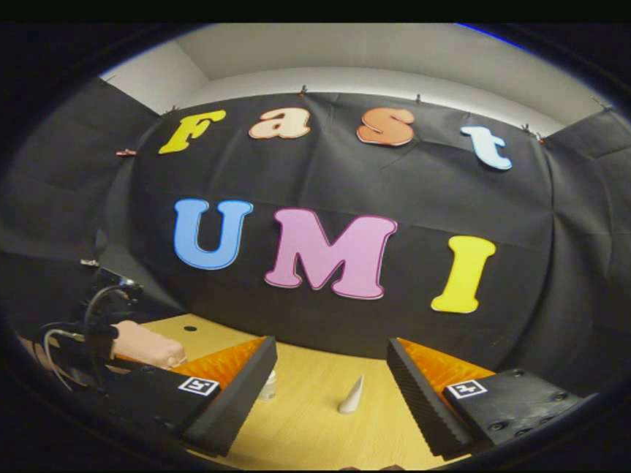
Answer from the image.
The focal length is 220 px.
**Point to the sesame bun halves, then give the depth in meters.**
not in the image

**From where this photo was taken, how far away is point x=273, y=412, in meters? Leave out the unit.**
0.331

**How far from the camera would you say point x=245, y=193 is, in meters? Leave out the unit.**
0.716

**Find a small white cone and give the pixel.**
x=352, y=397

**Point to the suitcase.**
no suitcase in this image

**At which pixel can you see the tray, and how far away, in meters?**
no tray in this image

